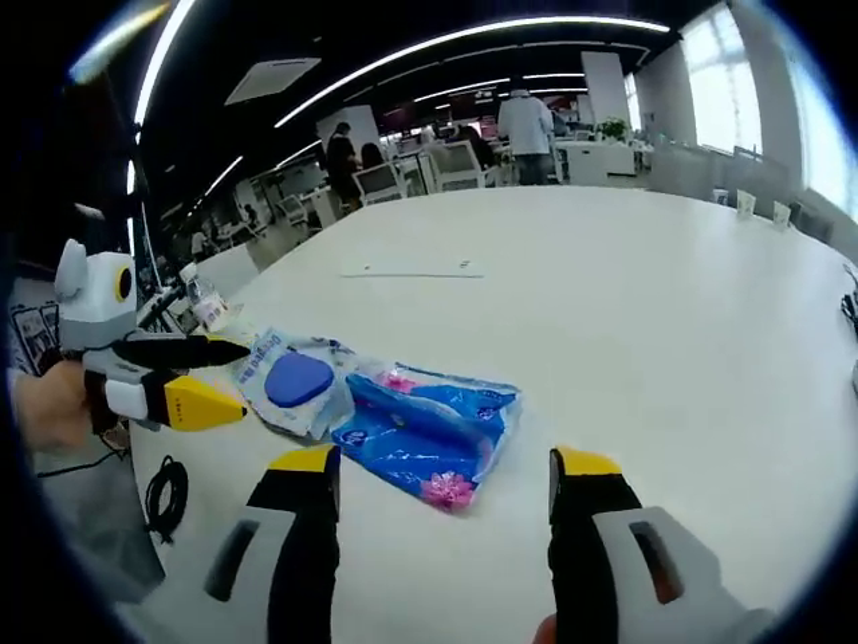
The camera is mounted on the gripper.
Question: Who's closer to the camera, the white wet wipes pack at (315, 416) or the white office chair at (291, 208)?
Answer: The white wet wipes pack.

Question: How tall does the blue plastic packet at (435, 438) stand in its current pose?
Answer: 4.4 centimetres.

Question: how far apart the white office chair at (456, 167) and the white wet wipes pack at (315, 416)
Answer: 265.9 centimetres.

